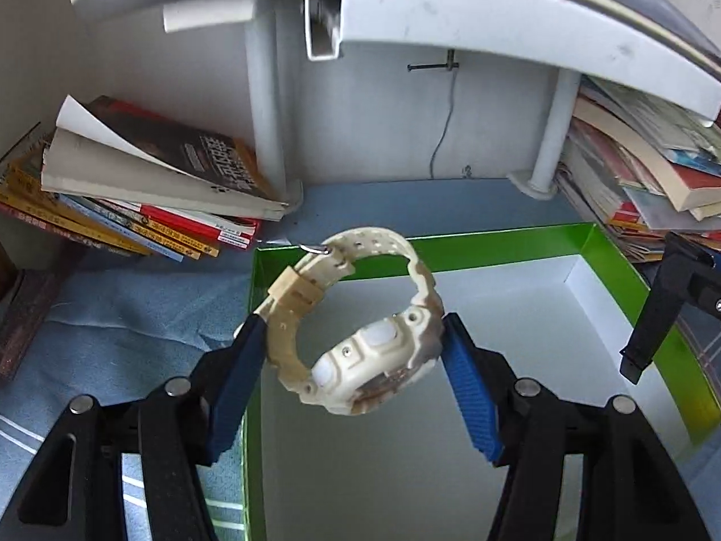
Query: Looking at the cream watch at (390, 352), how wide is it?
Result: 5.9cm
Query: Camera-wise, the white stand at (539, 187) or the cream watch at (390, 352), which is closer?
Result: the cream watch
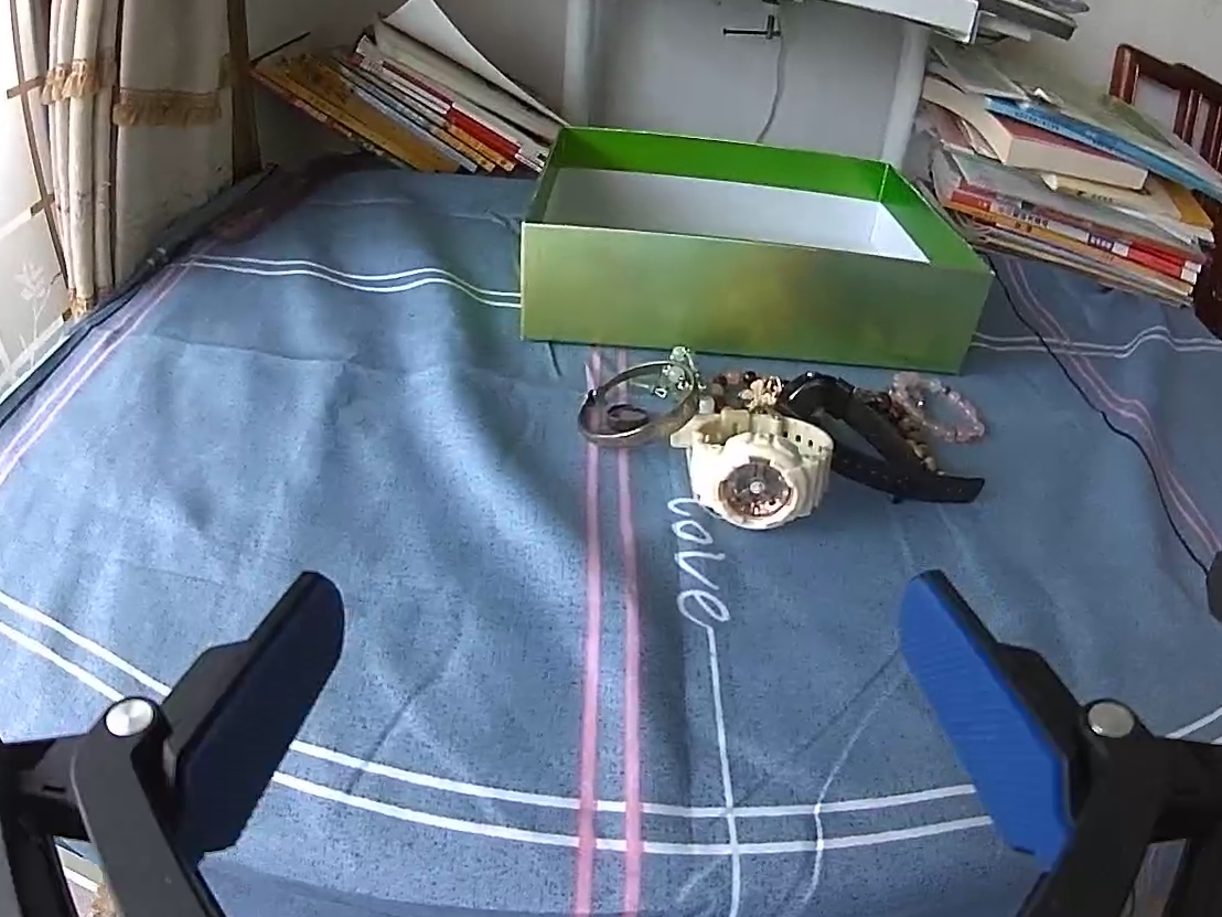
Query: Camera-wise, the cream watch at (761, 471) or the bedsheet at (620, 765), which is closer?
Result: the bedsheet
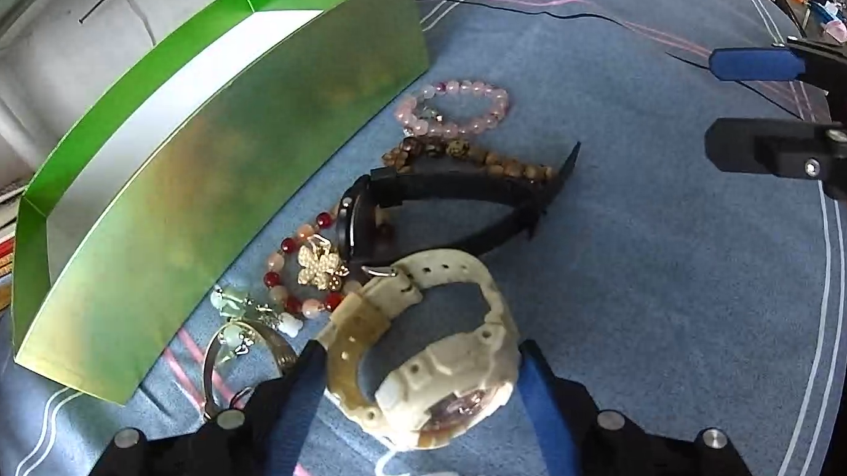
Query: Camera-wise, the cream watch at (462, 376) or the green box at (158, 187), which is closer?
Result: the cream watch
